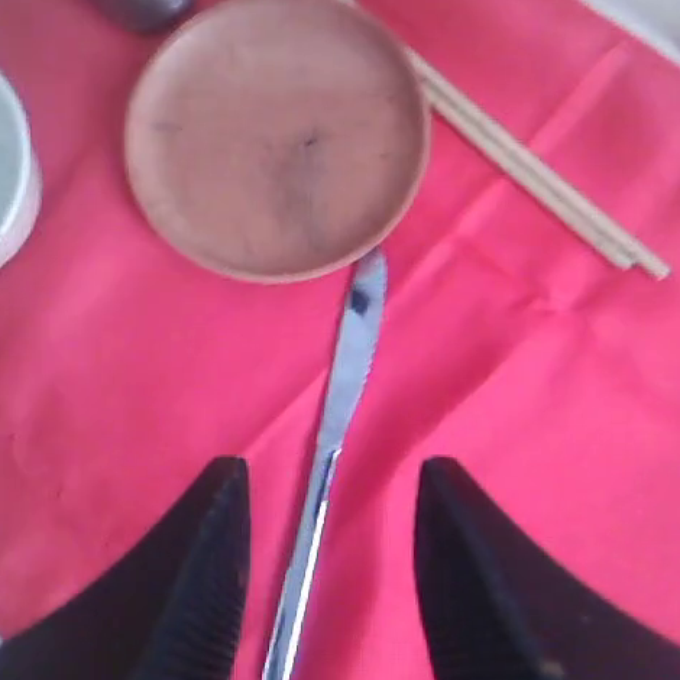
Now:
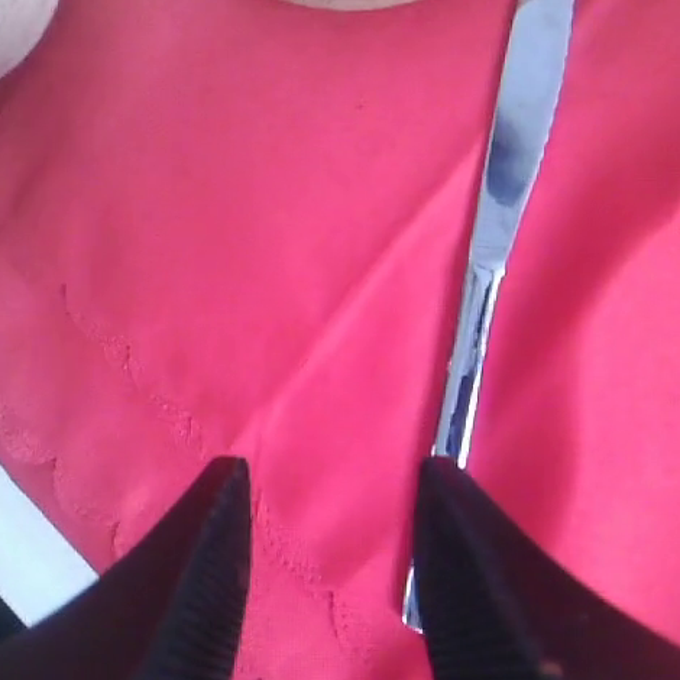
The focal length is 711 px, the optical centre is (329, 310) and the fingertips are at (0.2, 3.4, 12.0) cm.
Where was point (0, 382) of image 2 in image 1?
out of view
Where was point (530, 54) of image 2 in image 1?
[358, 321]
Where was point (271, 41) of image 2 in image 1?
[189, 288]
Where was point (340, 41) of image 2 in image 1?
[236, 297]
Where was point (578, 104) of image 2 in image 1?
[385, 354]
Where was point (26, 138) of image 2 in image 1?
out of view
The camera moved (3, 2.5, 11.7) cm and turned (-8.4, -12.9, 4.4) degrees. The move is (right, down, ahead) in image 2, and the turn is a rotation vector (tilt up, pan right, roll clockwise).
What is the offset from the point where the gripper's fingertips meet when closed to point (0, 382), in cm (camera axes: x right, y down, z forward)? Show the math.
Match in image 1: out of view, so can't triangulate
Depth by eye ≈ 27.3 cm
Right of the camera = (x − centre x) × depth / focal length = (0 − 329) × 27.3 / 711 = -12.6 cm
Down from the camera = (y − centre y) × depth / focal length = (382 − 310) × 27.3 / 711 = 2.8 cm
Offset = (right, down, depth) − fingertips = (-12.6, 2.8, 27.3) − (0.2, 3.4, 12.0) = (-12.8, -0.6, 15.3) cm
Between the fingers? no
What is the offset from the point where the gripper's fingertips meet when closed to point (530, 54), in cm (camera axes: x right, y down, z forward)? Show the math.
Match in image 1: (358, 321)
Lens distortion: small
Corrected for the turn = (358, 321) rotated by (8.4, 12.9, -4.4) degrees = (520, 206)
Disparity in y = 206 − 54 = 152 px
Pixels from centre = 206 − 310 = -104 px
Depth = (focal length × move down − pixels from centre × move ahead) / disparity = (711 × 2.5 − (-104) × 11.7) / 152 = (1777.5 − (-1216.8)) / 152 = 2994.3 / 152 = 19.7 cm
Right of the camera = (x − centre x) × depth / focal length = (530 − 329) × 19.7 / 711 = 5.6 cm
Down from the camera = (y − centre y) × depth / focal length = (54 − 310) × 19.7 / 711 = -7.1 cm
Offset = (right, down, depth) − fingertips = (5.6, -7.1, 19.7) − (0.2, 3.4, 12.0) = (5.4, -10.5, 7.7) cm
Between the fingers? no
